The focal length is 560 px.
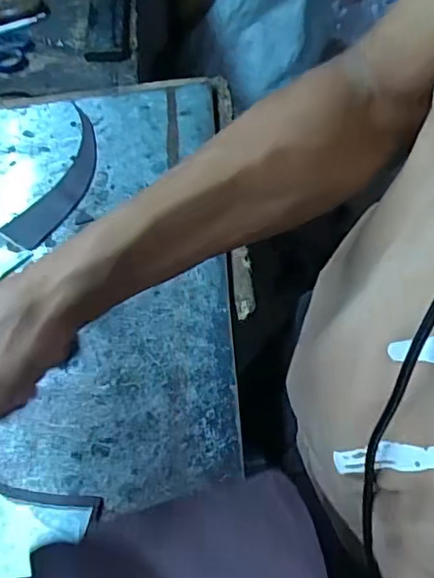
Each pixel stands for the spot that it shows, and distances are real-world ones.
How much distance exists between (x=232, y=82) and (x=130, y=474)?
104.9 centimetres

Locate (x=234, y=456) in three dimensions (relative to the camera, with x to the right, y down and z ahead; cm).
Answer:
(1.3, 13.4, 44.6)

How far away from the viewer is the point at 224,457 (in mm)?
445

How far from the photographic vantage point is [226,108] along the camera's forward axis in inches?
24.78

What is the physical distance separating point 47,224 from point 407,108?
37.9cm

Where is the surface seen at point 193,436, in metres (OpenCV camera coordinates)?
(-0.020, 0.121, 0.455)

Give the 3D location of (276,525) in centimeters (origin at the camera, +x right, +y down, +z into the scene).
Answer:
(3.8, 15.3, 36.3)

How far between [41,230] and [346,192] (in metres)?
0.338

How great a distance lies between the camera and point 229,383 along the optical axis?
477 mm

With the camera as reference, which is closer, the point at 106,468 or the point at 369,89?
the point at 369,89

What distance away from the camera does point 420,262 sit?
0.881 ft

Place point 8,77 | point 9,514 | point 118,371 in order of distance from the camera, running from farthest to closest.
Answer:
point 8,77, point 118,371, point 9,514

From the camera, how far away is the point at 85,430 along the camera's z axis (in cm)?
46.1

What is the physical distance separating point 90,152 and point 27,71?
0.205 m

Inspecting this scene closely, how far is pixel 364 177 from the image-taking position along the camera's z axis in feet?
1.164

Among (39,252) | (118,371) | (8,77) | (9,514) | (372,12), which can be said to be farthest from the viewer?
(372,12)

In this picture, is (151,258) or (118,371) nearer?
(151,258)

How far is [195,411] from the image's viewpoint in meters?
0.465

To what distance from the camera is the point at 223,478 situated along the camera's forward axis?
0.434 meters

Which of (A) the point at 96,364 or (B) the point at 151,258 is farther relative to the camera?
(A) the point at 96,364

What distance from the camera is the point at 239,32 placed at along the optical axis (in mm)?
1241

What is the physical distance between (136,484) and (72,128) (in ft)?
1.314

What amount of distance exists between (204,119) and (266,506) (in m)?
0.418
